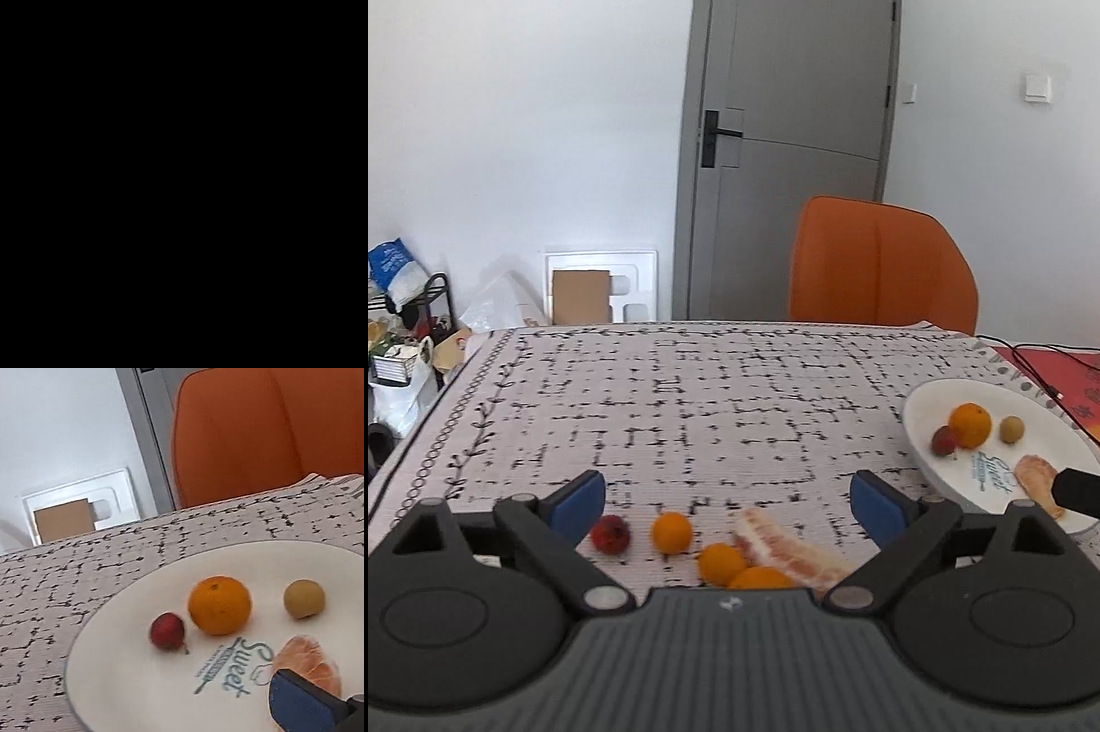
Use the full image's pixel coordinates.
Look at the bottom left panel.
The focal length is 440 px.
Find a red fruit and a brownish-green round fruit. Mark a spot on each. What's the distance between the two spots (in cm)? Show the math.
Red fruit: at (168, 630), depth ≈ 28.3 cm
Brownish-green round fruit: at (304, 599), depth ≈ 26.6 cm
Offset across the image ≈ 9.0 cm
Depth offset = 28.3 − 26.6 = 1.7 cm
Straight-line distance = √(offset across the image² + depth offset²) = √(9.0² + 1.7²) = 9.2 cm
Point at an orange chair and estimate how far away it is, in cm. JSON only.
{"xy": [297, 425], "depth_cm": 73.5}
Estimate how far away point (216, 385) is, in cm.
72.3
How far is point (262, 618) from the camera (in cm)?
28.9
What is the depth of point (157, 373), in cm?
154.5
